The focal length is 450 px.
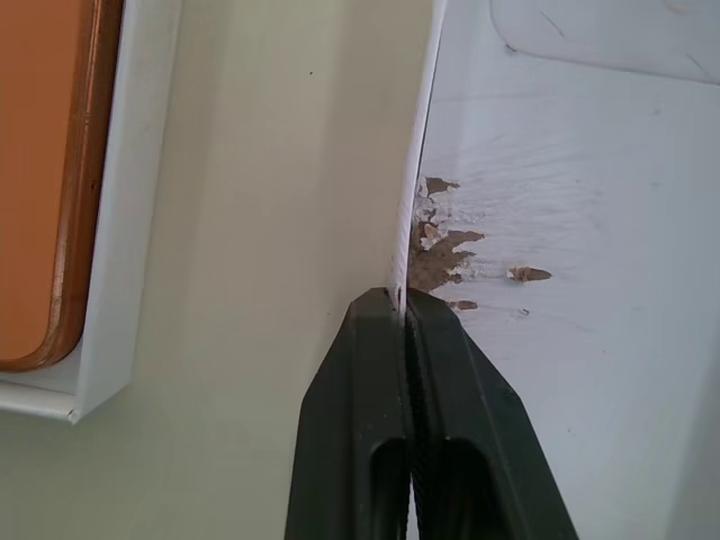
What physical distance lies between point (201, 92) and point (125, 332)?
2.31 inches

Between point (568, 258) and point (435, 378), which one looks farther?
point (568, 258)

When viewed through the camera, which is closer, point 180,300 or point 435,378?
point 435,378

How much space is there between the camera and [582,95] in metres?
0.10

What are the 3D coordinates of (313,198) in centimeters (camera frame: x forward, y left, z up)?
(10.6, 1.0, 1.7)

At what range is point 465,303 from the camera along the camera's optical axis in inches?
4.19

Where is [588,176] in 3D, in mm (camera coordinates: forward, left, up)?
(104, -56, 22)

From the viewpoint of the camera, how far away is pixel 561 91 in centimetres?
10.2

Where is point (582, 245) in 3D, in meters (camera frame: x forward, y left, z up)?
(0.106, -0.055, 0.006)

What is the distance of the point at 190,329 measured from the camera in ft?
0.36

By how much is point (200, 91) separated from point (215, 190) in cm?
2.3

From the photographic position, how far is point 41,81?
0.271 ft

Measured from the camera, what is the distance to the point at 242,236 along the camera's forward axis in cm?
10.6

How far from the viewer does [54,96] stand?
0.271 feet

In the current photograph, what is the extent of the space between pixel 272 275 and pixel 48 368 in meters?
0.05

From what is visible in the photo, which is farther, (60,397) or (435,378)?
(60,397)

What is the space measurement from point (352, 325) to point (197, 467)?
0.07 meters

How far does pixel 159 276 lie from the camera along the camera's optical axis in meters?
0.11

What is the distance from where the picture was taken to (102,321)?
9.2 cm

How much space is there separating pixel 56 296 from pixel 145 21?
58 mm

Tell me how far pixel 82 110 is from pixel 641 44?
4.80 inches
